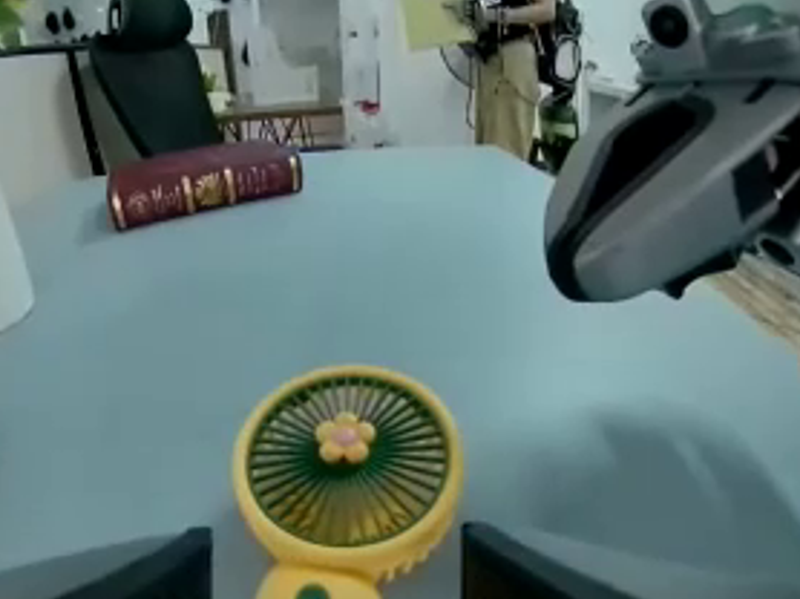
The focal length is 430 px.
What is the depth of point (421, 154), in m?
0.664
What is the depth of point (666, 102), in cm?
13.9
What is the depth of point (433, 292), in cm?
30.2
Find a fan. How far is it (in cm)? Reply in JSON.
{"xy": [346, 459], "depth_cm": 13.9}
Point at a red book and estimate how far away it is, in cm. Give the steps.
Location: (179, 182)
Opposite edges: (107, 200), (299, 158)
Size in pixels = √((299 − 107)² + (200 − 158)²) = 197 px
Physical size ≈ 22.1 cm
Depth = focal length × physical size ÷ size in pixels = 430 × 22.1 ÷ 197 = 48.2 cm
